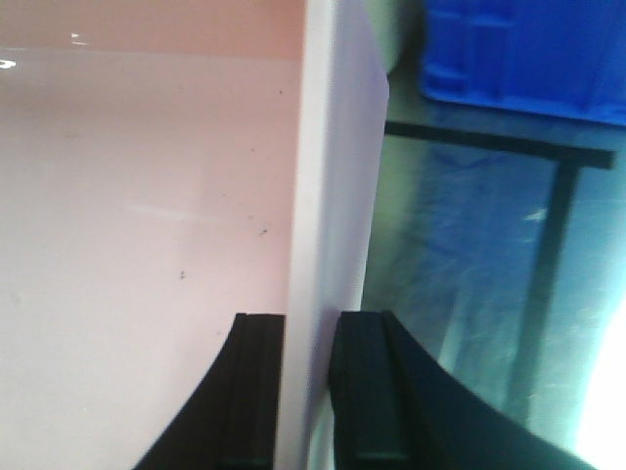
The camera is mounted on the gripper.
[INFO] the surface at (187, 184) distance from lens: 195 millimeters
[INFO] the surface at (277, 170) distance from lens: 188 millimeters
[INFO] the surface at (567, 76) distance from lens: 370 millimeters
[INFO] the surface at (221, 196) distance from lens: 192 millimeters
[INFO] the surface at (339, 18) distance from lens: 97 millimeters
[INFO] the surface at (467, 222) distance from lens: 362 millimeters
